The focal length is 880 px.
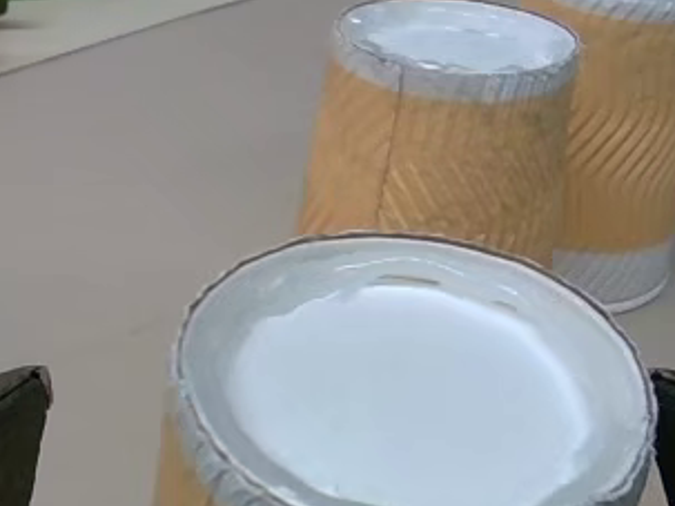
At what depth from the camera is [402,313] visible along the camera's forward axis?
10.5 centimetres

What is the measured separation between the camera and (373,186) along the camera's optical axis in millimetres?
192

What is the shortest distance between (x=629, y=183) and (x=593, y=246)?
0.019m

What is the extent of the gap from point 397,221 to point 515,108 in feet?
0.109

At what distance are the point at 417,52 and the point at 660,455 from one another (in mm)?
111

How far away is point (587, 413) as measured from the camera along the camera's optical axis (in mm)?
90

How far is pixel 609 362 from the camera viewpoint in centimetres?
9.6

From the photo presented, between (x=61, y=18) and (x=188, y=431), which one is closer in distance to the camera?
(x=188, y=431)

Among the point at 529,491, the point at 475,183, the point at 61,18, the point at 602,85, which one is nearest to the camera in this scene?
the point at 529,491

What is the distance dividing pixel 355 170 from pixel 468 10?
0.154 ft

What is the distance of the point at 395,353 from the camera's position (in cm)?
9.8

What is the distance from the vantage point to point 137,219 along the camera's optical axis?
0.280 m

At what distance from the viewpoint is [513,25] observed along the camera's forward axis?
0.201 m

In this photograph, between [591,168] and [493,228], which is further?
[591,168]

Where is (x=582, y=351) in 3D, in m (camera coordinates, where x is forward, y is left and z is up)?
(0.098, -0.027, -0.011)

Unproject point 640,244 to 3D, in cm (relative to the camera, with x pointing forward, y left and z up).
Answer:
(25.5, -8.5, 0.2)

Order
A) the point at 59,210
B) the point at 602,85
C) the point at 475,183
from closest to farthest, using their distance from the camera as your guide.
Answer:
the point at 475,183
the point at 602,85
the point at 59,210

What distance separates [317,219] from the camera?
0.684 feet

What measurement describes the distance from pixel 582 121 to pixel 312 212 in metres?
0.076

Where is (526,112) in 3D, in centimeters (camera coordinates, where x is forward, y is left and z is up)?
(18.4, -3.8, 2.8)

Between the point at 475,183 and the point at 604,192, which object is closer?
the point at 475,183

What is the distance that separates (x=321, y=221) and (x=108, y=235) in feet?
0.306

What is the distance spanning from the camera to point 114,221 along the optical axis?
0.279 m
